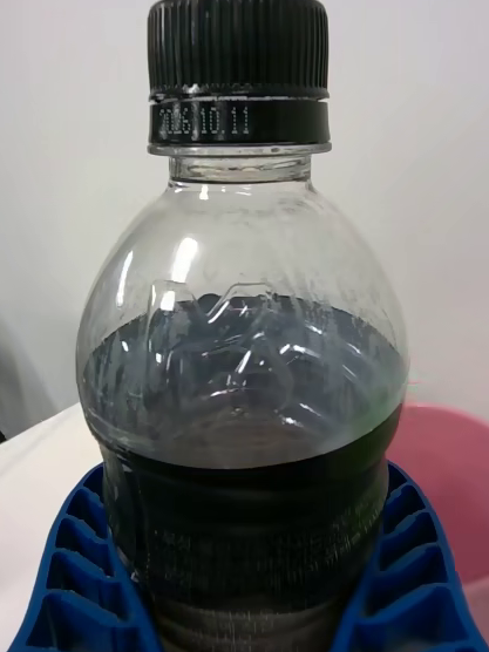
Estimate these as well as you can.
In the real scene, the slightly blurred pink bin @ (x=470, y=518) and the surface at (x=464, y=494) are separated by 0.8 inches, point to point.
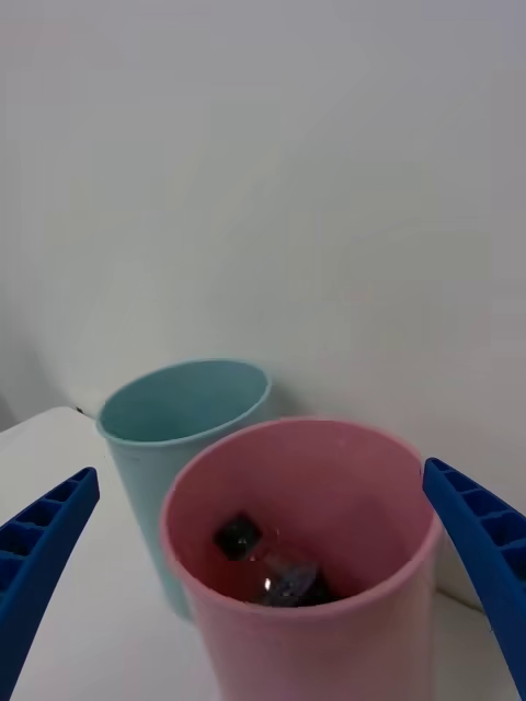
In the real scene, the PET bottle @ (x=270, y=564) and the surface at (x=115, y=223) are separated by 17.6 inches, point to point.
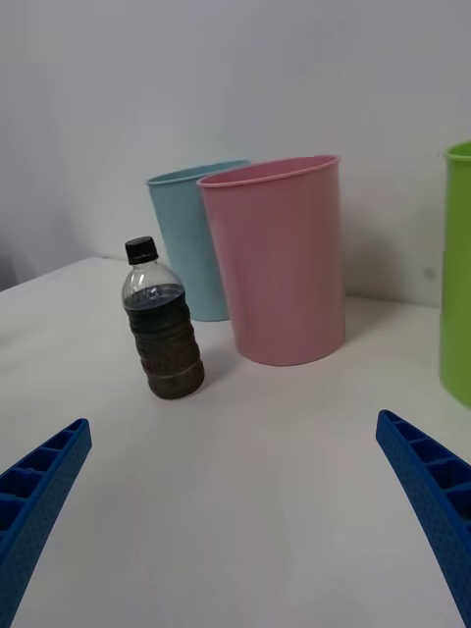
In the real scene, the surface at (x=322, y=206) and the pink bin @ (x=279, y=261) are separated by 2.8 inches, point to point.
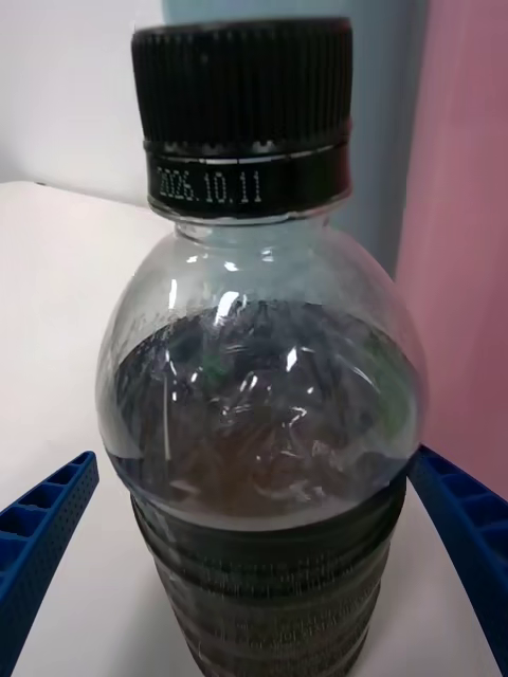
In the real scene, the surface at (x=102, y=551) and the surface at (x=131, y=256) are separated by 12.6 inches, point to point.
